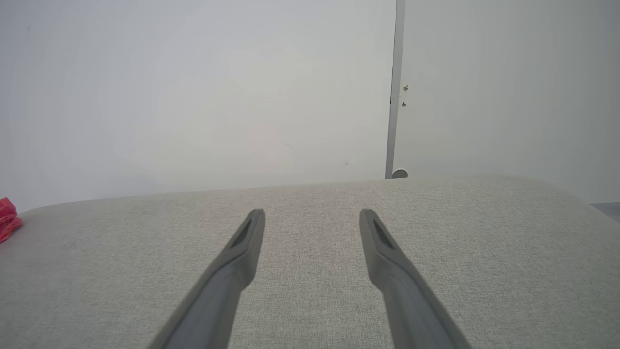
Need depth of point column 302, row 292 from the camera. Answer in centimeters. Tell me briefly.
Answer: The z-distance from the camera to point column 302, row 292 is 22.7 cm.
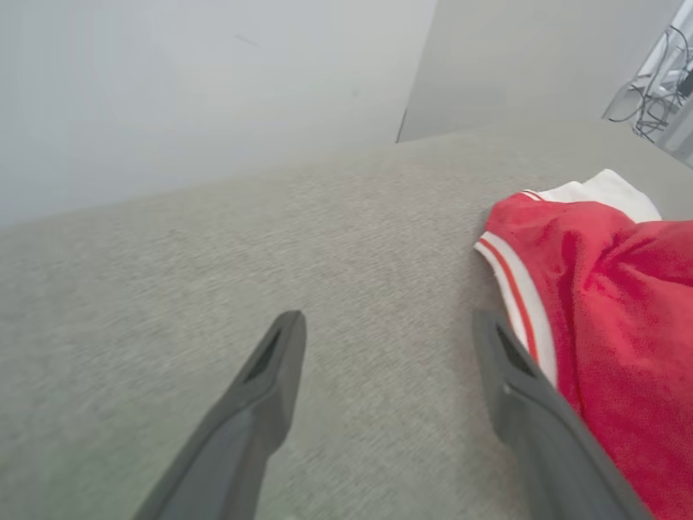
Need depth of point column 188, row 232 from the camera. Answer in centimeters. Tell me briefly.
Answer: The z-distance from the camera to point column 188, row 232 is 23.6 cm.
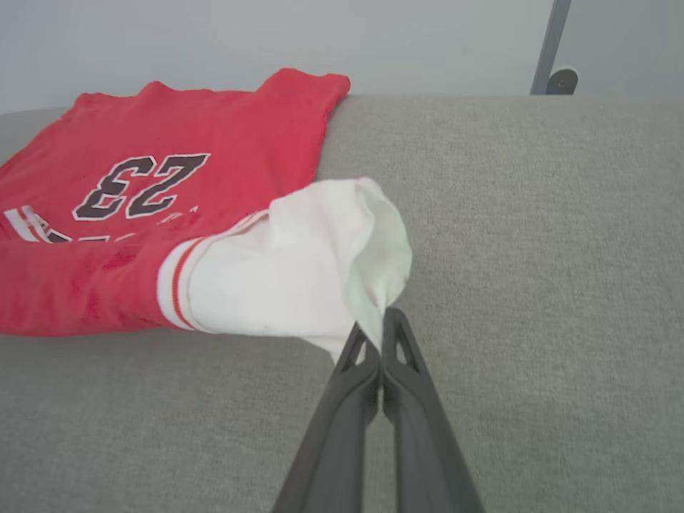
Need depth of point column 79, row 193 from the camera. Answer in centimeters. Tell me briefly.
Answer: The z-distance from the camera to point column 79, row 193 is 32.0 cm.
